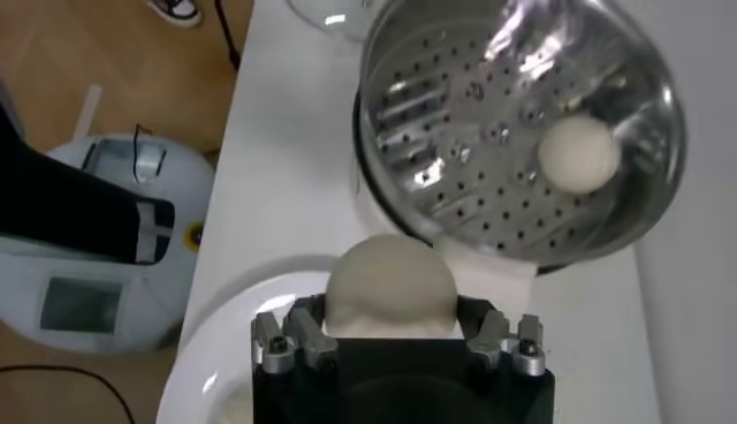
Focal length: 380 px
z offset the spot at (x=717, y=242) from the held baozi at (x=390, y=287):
8.3 inches
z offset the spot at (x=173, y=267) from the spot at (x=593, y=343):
18.0 inches
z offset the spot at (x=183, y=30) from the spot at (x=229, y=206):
39.0 inches
